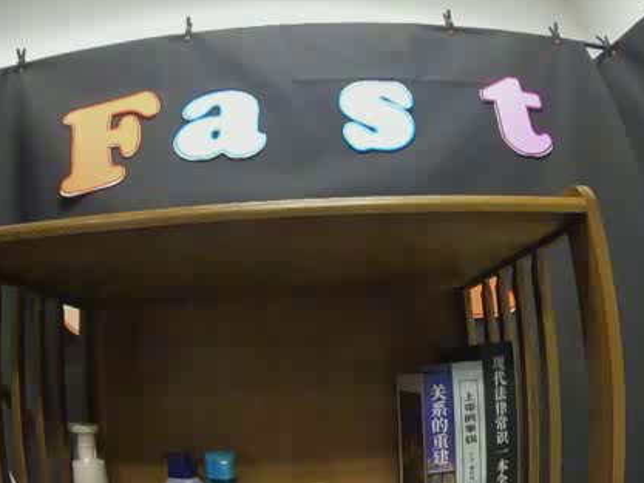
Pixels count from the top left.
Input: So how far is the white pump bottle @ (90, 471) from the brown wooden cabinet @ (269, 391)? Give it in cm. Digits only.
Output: 27.9
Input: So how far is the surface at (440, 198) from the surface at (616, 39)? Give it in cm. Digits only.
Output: 179.7
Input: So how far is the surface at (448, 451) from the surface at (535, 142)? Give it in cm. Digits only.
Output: 120.3
